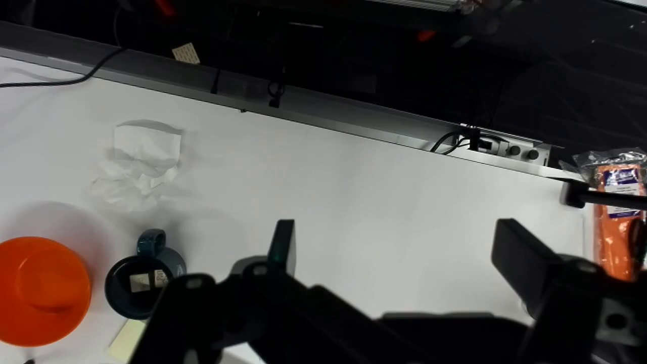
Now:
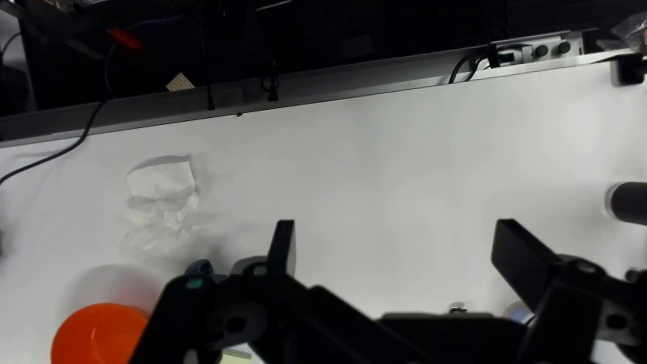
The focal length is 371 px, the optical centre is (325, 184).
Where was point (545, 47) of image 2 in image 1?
[518, 148]
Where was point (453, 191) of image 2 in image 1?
[404, 245]
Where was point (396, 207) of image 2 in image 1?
[352, 242]
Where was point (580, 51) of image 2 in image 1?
[544, 162]
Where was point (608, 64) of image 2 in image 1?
[562, 184]
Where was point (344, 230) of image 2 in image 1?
[300, 246]
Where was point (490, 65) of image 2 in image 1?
[470, 147]
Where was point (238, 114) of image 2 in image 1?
[242, 110]
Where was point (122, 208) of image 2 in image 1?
[99, 155]
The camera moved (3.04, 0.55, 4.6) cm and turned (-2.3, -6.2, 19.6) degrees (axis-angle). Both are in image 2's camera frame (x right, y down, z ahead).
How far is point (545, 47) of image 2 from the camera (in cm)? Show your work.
In image 1: (518, 148)
Lens distortion: small
With the camera's turn undone = (518, 148) rotated by (2.3, 6.2, -19.6) degrees = (545, 56)
Parallax in y = 56 - 47 = 9 px, too small to triangulate
Depth by eye ≈ 86.6 cm
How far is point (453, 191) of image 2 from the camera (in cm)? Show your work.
In image 1: (404, 245)
Lens distortion: small
With the camera's turn undone = (404, 245) rotated by (2.3, 6.2, -19.6) degrees = (460, 194)
Parallax in x = 460 - 453 = 7 px, too small to triangulate
Depth by eye ≈ 65.5 cm
